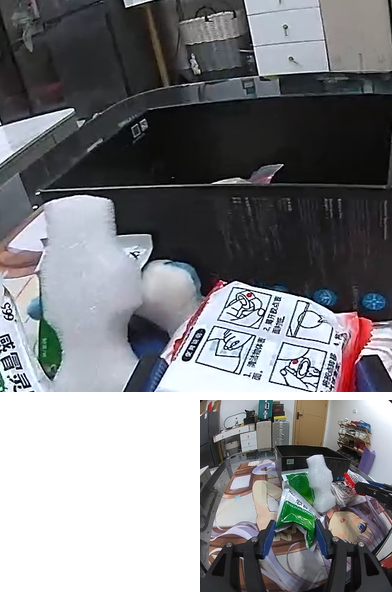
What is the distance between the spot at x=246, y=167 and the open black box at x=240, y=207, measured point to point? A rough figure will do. 5 inches.
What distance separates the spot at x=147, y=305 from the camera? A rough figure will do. 8 inches.
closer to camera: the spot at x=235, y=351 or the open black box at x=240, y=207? The spot at x=235, y=351.
